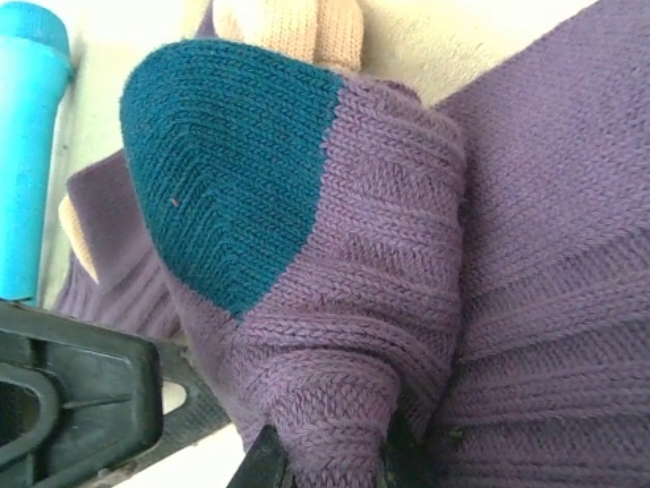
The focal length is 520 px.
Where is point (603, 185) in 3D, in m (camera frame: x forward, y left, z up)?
(0.083, -0.045, 0.009)

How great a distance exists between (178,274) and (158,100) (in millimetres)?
30

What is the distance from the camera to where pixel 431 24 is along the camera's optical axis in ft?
0.382

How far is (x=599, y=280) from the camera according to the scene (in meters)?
0.081

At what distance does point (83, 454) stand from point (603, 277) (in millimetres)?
87

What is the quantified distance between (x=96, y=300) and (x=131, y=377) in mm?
147

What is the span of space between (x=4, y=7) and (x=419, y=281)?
0.334 m

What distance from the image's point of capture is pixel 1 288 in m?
0.294

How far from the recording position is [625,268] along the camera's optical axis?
0.259 ft

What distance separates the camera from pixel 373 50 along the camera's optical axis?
0.423 ft

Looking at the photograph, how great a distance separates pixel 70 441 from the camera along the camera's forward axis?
0.082 m

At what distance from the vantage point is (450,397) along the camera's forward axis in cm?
9.6

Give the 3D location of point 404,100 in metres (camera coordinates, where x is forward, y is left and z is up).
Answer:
(0.089, -0.014, 0.024)

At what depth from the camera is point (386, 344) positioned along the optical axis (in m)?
0.085

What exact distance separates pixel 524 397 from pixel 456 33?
0.075m

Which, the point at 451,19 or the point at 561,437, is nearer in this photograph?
the point at 561,437

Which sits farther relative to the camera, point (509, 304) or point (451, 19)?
point (451, 19)

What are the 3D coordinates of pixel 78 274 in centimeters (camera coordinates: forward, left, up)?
(23.3, 11.1, -1.4)

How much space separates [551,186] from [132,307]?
0.514ft

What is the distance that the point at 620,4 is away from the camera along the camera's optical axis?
8.5 cm

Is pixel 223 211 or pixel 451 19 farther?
pixel 451 19
